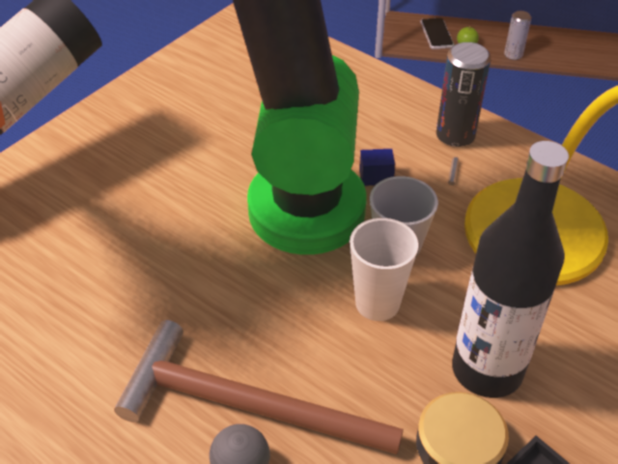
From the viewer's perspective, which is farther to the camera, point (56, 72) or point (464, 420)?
point (56, 72)

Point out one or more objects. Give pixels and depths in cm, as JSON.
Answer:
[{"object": "cup", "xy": [382, 250], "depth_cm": 93.1}, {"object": "hammer", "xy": [241, 396], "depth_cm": 84.7}]

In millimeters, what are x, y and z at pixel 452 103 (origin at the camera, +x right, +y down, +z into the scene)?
(181, -161, 1079)

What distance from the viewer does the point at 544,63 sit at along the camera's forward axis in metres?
2.457

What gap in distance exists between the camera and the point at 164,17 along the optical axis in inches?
103.13

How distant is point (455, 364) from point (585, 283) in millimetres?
204

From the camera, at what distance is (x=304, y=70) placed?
2.780ft

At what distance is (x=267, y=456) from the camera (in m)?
0.790

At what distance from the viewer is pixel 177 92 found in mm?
1207

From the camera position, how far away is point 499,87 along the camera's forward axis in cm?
239.9

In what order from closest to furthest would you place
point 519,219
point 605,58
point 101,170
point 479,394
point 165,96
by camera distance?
1. point 519,219
2. point 479,394
3. point 101,170
4. point 165,96
5. point 605,58

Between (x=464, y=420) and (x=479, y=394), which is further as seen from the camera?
(x=479, y=394)

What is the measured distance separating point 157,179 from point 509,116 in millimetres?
1450

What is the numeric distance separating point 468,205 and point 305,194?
0.693 feet

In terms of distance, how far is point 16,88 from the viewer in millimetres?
955

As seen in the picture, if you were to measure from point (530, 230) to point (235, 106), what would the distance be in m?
0.576

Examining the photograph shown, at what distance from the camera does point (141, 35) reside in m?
2.557

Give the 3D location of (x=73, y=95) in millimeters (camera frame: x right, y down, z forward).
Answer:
(-648, -377, 2364)
